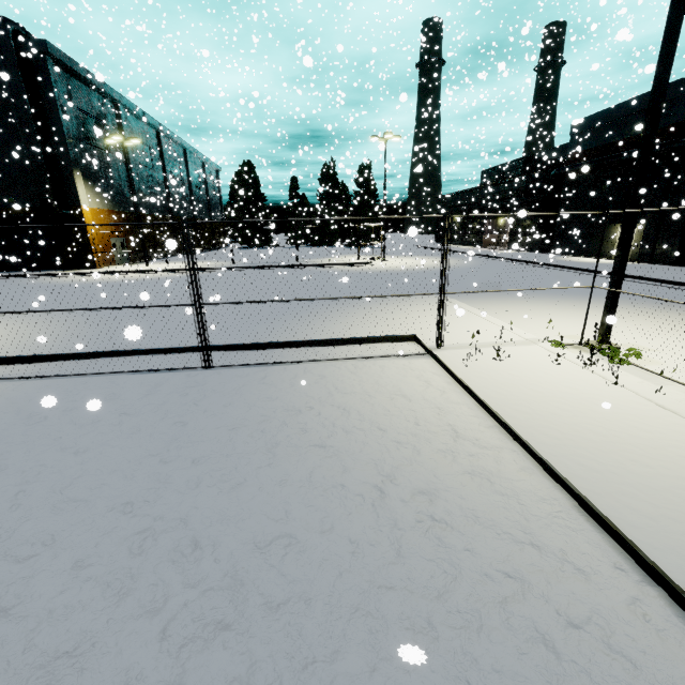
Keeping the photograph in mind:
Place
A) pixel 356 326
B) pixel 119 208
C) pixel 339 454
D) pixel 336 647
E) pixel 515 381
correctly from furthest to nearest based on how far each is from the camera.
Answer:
pixel 119 208 > pixel 356 326 > pixel 515 381 > pixel 339 454 > pixel 336 647

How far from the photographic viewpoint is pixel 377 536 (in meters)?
3.27

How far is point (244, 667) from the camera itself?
2320 millimetres

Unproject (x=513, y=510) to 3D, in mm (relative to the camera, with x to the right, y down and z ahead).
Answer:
(1771, 1738, 3553)

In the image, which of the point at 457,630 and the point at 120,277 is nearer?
the point at 457,630

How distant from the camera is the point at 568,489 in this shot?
12.2ft

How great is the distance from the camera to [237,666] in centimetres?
233

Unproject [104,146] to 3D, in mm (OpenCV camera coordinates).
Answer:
(-22272, -18368, 32031)

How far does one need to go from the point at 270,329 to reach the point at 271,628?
7.87 m

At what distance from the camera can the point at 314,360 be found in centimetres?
765

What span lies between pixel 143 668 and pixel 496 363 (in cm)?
666

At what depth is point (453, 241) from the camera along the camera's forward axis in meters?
54.7

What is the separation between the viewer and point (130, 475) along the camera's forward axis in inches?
165

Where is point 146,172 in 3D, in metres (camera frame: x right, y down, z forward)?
(-22.90, -19.78, 39.94)

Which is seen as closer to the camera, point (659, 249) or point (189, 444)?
point (189, 444)

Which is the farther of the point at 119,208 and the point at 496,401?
the point at 119,208

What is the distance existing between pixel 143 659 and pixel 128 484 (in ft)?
6.90

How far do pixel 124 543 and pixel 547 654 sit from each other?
362 cm

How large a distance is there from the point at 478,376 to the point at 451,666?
186 inches

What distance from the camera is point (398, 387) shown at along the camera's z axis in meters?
6.34

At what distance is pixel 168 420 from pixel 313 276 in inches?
716

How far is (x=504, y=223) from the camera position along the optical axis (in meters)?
43.8

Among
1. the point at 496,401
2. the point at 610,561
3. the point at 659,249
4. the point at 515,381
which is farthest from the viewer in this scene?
the point at 659,249
